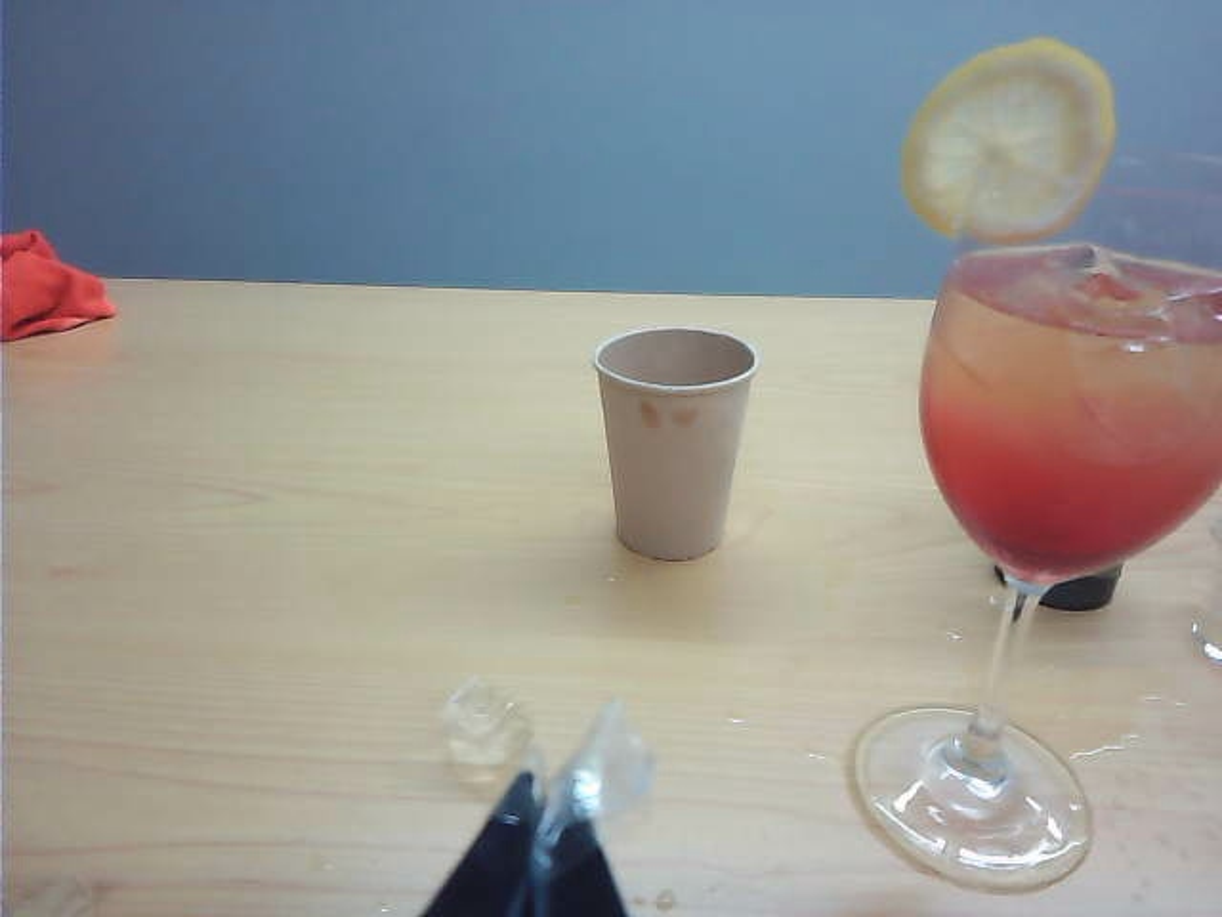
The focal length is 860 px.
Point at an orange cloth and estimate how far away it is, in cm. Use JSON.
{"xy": [48, 295], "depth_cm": 67.9}
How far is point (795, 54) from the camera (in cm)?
68.8
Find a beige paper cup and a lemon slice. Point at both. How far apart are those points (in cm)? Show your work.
Beige paper cup: at (673, 390), depth ≈ 35.8 cm
Lemon slice: at (1007, 148), depth ≈ 20.8 cm
Difference in the image plane ≈ 8.5 cm
Depth difference = 35.8 - 20.8 = 15.0 cm
Distance = sqrt(difference in the image plane^2 + depth difference^2) = sqrt(8.5^2 + 15.0^2) = 17.2 cm
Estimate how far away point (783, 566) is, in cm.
40.7
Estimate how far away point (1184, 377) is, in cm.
18.6
